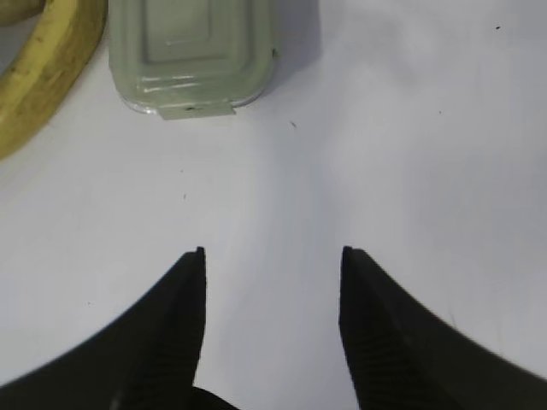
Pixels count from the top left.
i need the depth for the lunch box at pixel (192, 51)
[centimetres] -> 25.2cm.
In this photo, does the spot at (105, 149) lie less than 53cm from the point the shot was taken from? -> Yes.
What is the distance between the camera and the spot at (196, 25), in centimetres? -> 25.3cm.
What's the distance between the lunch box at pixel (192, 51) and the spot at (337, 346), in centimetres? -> 21.4cm.
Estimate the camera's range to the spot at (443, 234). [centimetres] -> 28.5cm.
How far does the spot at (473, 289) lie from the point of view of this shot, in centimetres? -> 28.1cm.
